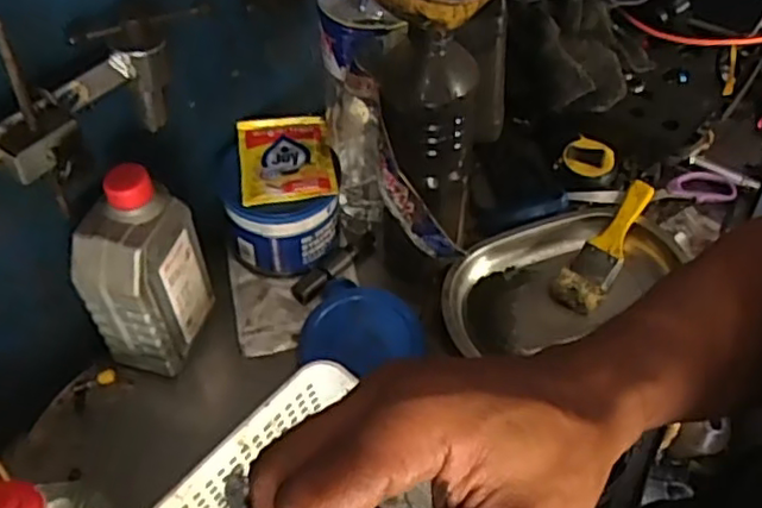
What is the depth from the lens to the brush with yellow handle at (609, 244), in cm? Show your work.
Edges: (654, 188), (565, 307)
Physical span parallel to the image plane ~ 13.7 cm
Apparent span = sqrt((654 - 565)**2 + (307 - 188)**2) = 149 px
Focal length ~ 720 px
Distance = focal length * physical span / apparent span = 720 * 13.7 / 149 = 66.2 cm
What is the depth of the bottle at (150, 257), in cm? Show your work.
Edges: (113, 166), (174, 376)
Physical span parallel to the image plane ~ 16.5 cm
Apparent span = sqrt((174 - 113)**2 + (376 - 166)**2) = 219 px
Distance = focal length * physical span / apparent span = 720 * 16.5 / 219 = 54.2 cm
